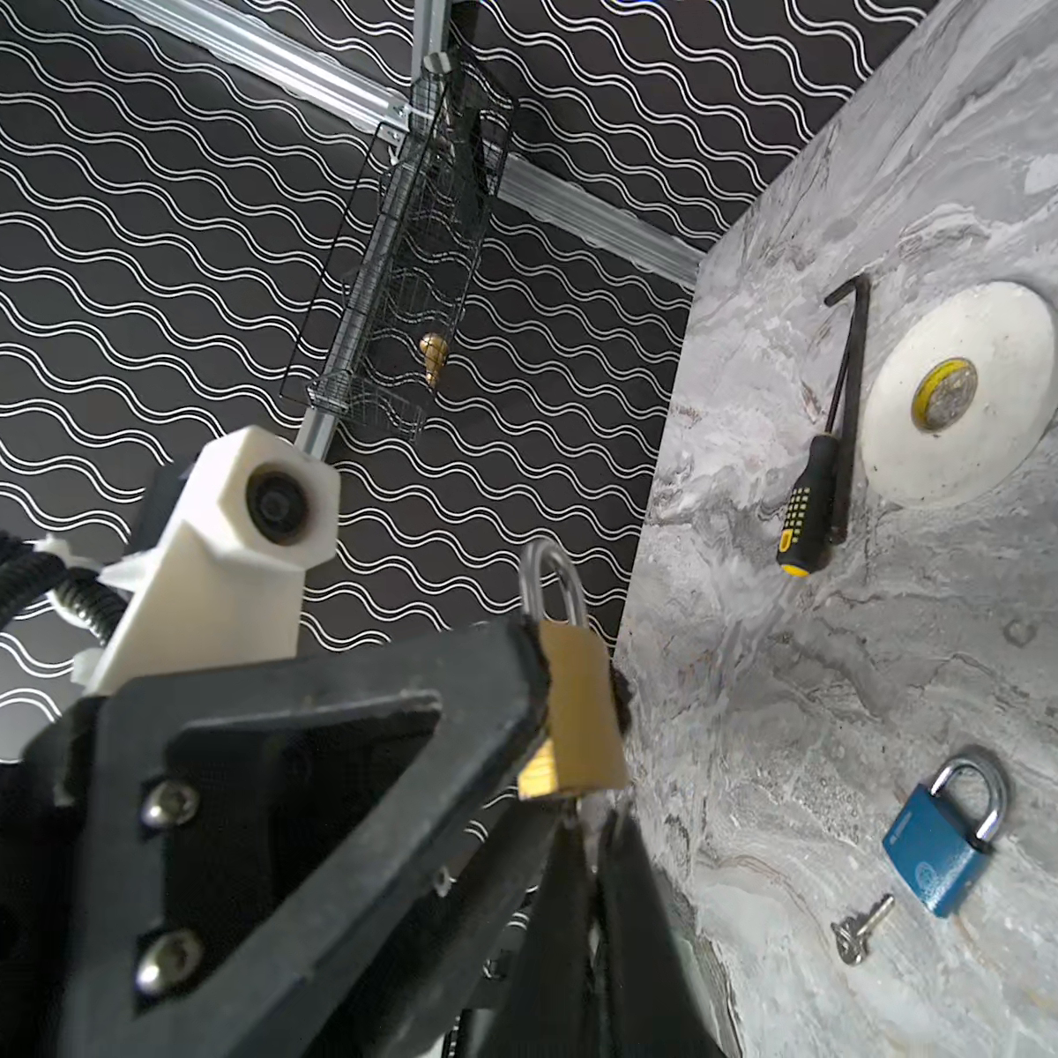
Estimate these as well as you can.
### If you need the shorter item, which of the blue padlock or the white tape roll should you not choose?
the white tape roll

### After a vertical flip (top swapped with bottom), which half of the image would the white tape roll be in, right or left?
right

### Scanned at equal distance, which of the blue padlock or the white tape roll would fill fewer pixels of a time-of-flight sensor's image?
the blue padlock

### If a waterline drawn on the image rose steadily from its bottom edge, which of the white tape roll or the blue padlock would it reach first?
the blue padlock

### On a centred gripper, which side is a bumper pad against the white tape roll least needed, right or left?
left

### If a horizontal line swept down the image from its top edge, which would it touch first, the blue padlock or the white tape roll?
the white tape roll

